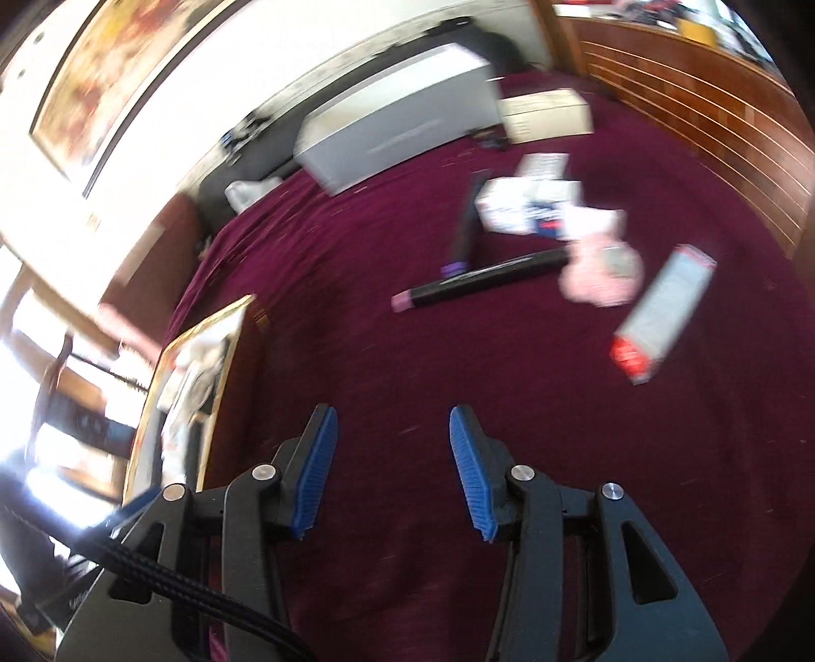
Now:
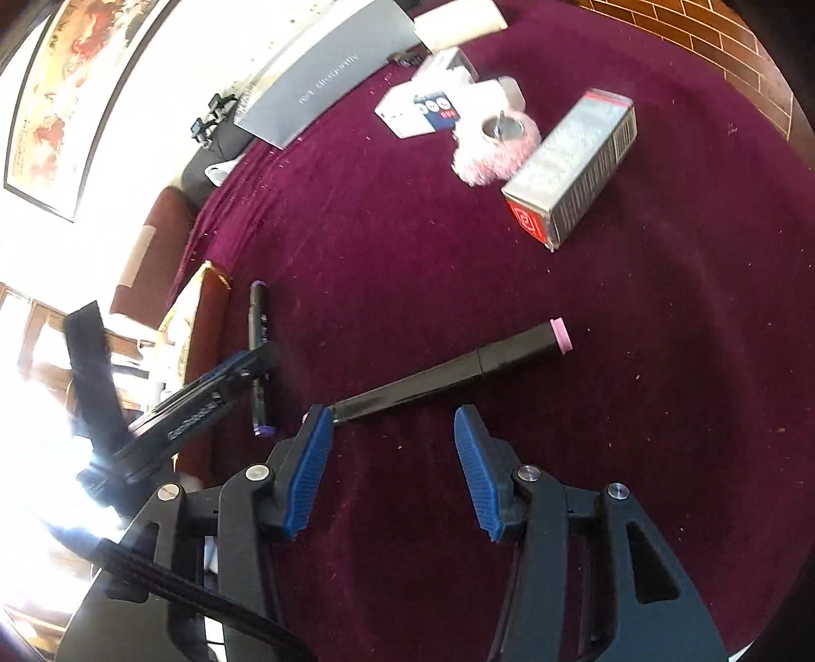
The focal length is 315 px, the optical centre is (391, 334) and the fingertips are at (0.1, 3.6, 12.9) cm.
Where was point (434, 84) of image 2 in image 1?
[544, 191]
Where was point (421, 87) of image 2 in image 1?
[531, 189]
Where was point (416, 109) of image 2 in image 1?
[523, 209]
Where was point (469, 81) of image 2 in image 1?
[580, 199]
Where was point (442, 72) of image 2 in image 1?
[552, 181]
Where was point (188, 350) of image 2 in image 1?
[212, 386]
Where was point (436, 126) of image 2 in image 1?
[531, 230]
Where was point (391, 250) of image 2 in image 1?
[490, 349]
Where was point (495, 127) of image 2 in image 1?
[609, 259]
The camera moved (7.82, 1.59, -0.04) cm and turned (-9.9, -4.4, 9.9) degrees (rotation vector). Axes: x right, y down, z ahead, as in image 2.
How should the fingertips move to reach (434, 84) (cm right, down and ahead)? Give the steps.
In image 1: (544, 191)
Lens distortion: too large to triangulate
Depth: about 16.9 cm
Right of the camera: about 3.1 cm
Down from the camera: about -17.7 cm
Offset = (right, down, depth) - fingertips = (3.1, -17.7, 16.9) - (0.1, 3.6, 12.9) = (3.0, -21.3, 4.0) cm
Between the fingers? no
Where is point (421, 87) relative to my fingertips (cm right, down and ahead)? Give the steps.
In image 1: (531, 189)
Lens distortion: too large to triangulate
Depth: about 17.7 cm
Right of the camera: about 2.2 cm
Down from the camera: about -18.0 cm
Offset = (right, down, depth) - fingertips = (2.2, -18.0, 17.7) - (0.1, 3.6, 12.9) = (2.1, -21.6, 4.8) cm
Between the fingers? no
